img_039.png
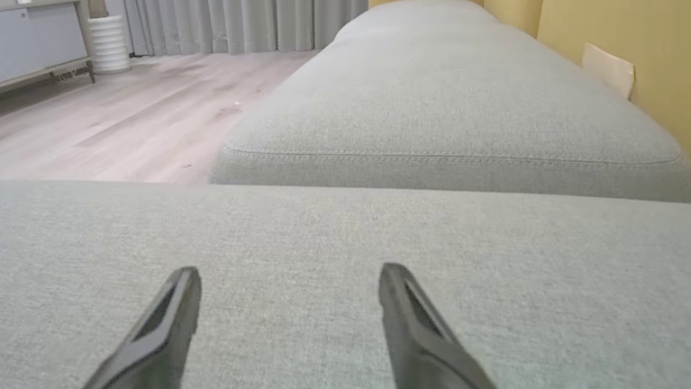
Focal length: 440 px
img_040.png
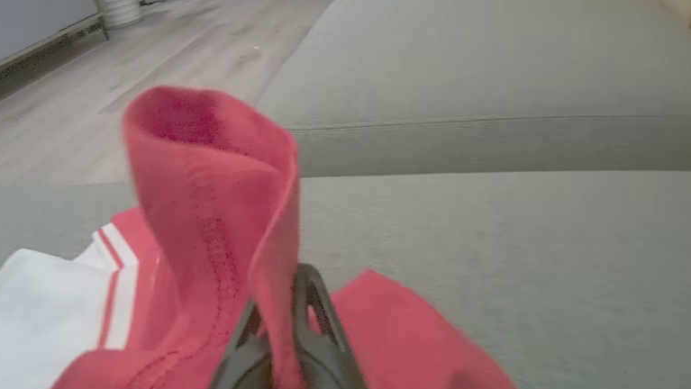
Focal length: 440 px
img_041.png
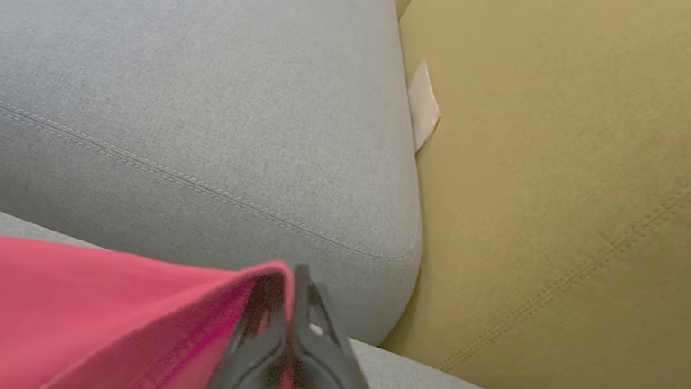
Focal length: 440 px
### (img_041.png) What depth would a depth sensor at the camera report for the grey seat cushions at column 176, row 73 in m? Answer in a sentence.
It's roughly 0.469 metres from the lens.

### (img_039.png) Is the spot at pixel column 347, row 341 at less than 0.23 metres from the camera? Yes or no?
yes

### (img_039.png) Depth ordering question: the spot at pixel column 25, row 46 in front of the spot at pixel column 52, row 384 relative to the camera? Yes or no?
no

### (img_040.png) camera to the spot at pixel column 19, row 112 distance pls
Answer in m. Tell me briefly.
Somewhere near 1.803 metres.

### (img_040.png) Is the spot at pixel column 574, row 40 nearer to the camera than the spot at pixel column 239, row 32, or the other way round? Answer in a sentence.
The spot at pixel column 574, row 40 is nearer.

